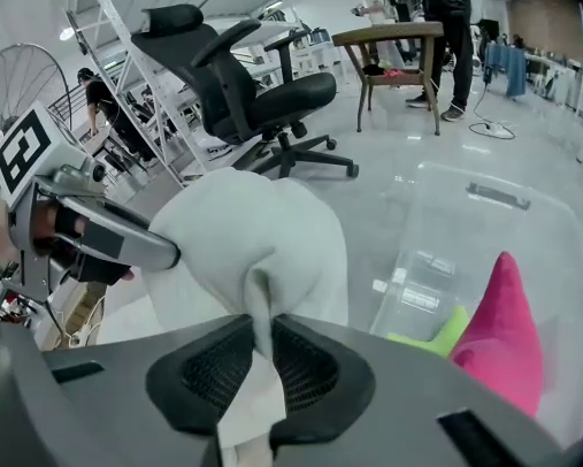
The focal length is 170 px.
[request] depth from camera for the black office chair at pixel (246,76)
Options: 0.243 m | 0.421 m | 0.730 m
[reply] 0.730 m
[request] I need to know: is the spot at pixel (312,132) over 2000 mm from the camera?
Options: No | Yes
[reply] No
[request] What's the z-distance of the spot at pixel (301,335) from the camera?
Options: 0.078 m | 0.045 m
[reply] 0.078 m
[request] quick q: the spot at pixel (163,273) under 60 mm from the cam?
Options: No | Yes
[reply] No
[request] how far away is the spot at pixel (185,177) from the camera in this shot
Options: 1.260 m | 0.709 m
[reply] 1.260 m
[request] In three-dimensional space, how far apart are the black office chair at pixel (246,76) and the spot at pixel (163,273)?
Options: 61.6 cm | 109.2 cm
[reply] 109.2 cm
